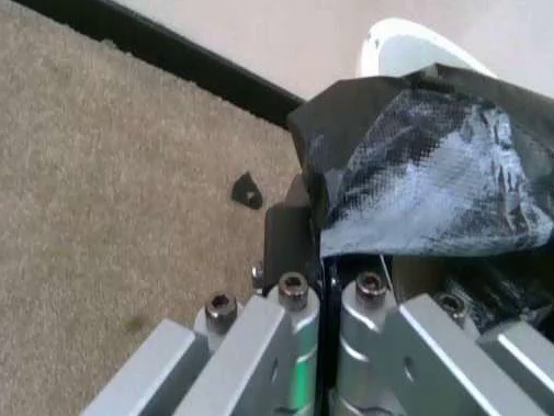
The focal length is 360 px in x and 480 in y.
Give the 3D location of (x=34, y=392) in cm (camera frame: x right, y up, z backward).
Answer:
(-18.7, -10.7, -27.5)

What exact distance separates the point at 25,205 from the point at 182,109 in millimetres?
226

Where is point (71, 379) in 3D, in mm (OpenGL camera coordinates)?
(-169, -106, -293)

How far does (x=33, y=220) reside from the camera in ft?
1.116

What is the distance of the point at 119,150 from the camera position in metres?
0.424

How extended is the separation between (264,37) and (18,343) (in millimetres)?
403

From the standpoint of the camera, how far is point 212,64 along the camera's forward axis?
1.743ft

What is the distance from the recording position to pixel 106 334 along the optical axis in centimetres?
32.6

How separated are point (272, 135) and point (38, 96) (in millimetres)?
324

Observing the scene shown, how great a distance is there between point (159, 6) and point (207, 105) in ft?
0.403

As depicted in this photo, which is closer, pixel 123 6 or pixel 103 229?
pixel 103 229

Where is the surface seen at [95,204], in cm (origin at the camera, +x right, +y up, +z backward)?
(-19.4, 0.3, -38.0)

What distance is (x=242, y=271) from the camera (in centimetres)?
43.0

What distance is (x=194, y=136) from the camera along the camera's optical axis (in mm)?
496

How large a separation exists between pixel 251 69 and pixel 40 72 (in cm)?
28.0

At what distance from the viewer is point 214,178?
480 millimetres

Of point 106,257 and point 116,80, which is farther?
point 116,80

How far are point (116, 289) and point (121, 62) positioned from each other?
0.872ft

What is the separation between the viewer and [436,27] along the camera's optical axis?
517mm

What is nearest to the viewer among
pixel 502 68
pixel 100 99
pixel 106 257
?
pixel 106 257

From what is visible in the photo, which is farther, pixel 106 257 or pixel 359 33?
pixel 359 33

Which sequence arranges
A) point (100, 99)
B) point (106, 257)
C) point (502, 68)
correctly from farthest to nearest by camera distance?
point (502, 68) → point (100, 99) → point (106, 257)

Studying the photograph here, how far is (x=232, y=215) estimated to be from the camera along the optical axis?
1.525 ft
